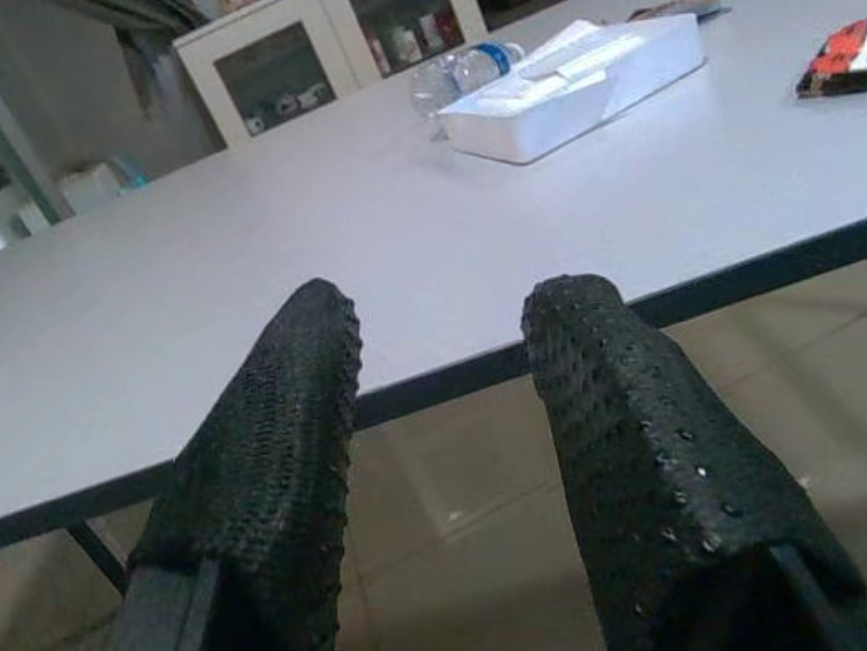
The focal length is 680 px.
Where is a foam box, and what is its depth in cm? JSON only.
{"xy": [576, 84], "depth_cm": 42.2}
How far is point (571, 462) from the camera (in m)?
0.080
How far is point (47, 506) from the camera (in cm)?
29.8
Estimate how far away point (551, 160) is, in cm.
40.6
